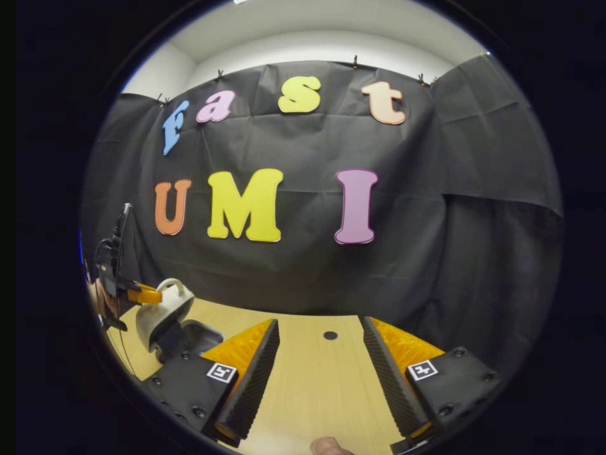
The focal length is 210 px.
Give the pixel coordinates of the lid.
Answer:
(163,312)

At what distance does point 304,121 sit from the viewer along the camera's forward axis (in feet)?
2.504

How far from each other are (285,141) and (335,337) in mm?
922

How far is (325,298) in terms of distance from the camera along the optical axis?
0.807 m

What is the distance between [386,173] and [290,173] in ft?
1.274

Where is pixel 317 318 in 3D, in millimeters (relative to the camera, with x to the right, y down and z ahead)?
(56, 455, 796)

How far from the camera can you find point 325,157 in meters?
0.759

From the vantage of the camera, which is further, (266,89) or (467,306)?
(266,89)

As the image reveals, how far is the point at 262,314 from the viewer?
0.796 metres

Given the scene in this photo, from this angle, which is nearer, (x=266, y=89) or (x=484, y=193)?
(x=484, y=193)

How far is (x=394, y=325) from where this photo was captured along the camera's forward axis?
0.812 meters

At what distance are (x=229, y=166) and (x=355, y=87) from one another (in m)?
0.754

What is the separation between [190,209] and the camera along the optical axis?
0.846 m

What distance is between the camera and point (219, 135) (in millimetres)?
789

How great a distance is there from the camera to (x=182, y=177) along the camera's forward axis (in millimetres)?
849

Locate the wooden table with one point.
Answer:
(320, 387)

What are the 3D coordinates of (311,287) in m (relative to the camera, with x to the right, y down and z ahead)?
(0.034, 0.285, 0.804)

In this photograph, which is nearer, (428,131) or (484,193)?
(484,193)

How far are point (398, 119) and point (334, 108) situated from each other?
0.313 meters
